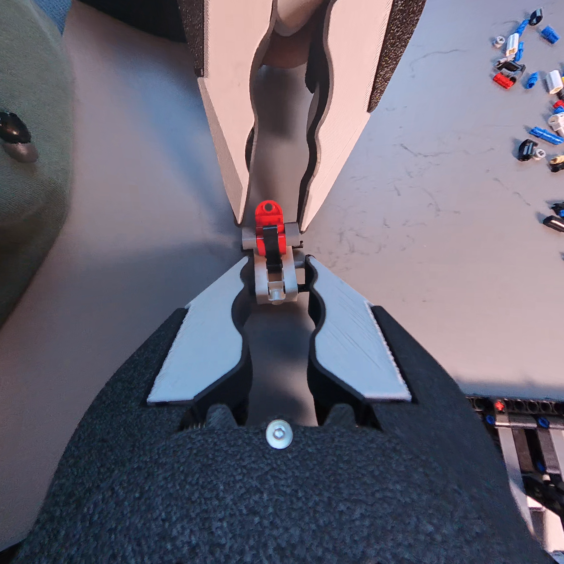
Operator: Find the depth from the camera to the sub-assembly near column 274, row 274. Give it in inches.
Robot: I'd estimate 5.5 inches.
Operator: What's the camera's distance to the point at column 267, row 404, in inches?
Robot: Roughly 5.4 inches.
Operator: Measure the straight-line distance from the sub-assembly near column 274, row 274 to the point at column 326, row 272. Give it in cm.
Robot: 3.5 centimeters
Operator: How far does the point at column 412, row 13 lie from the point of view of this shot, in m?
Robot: Approximately 0.094 meters.
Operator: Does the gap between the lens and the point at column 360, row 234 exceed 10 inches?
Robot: no
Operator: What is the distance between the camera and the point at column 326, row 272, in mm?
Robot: I'd say 117 millimeters.
